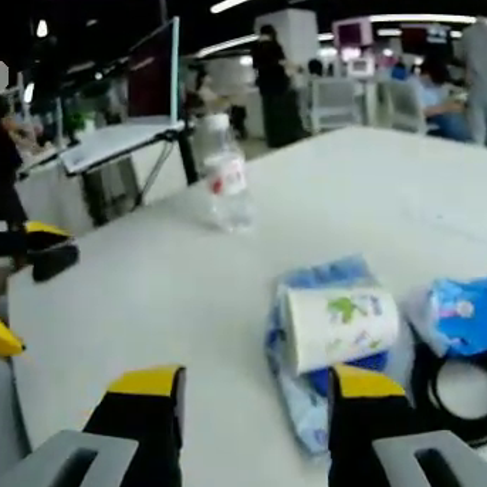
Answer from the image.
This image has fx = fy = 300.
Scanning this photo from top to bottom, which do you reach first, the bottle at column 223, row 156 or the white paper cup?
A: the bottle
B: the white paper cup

A: the bottle

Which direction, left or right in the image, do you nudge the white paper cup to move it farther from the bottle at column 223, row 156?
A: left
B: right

B: right

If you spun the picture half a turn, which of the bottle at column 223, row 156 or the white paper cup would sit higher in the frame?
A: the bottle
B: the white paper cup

B: the white paper cup

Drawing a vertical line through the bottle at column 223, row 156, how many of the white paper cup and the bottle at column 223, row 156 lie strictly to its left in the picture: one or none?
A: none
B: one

A: none

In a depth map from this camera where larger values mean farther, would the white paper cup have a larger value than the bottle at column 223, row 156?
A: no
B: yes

A: no

